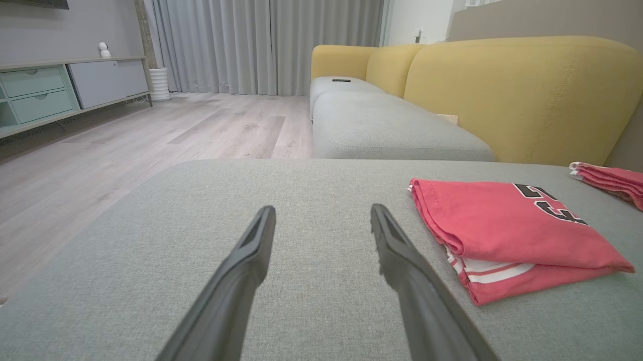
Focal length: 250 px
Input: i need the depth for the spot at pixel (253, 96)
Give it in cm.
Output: 350.5 cm
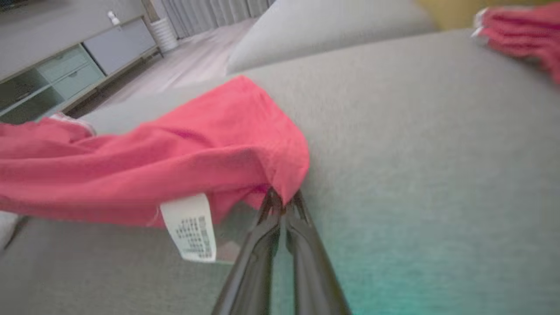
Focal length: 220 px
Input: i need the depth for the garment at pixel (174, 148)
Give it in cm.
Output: 17.4 cm
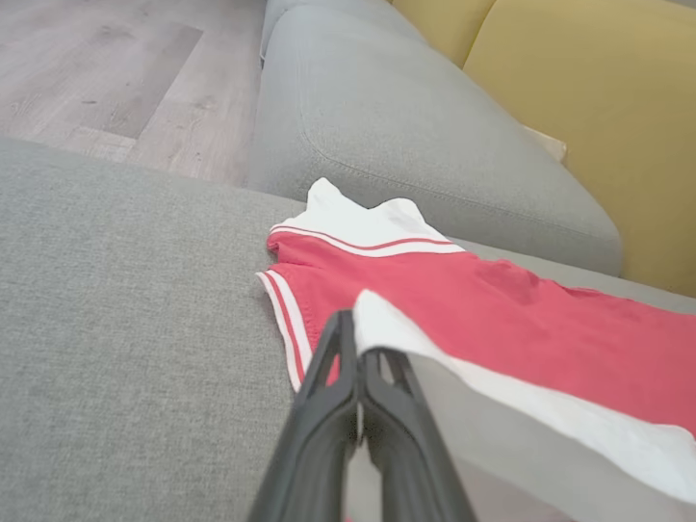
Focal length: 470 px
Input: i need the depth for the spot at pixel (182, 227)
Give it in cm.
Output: 30.0 cm
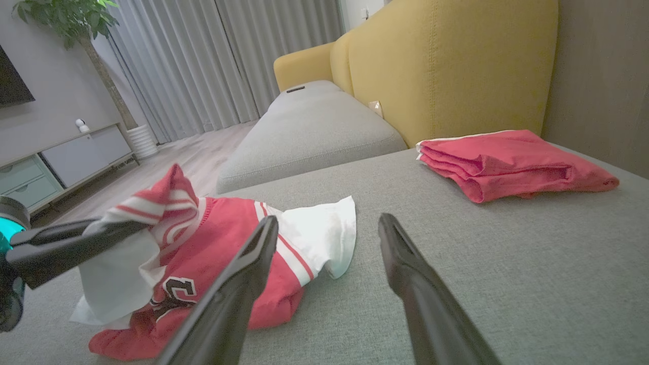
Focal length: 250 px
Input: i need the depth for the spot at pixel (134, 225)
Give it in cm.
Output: 18.6 cm
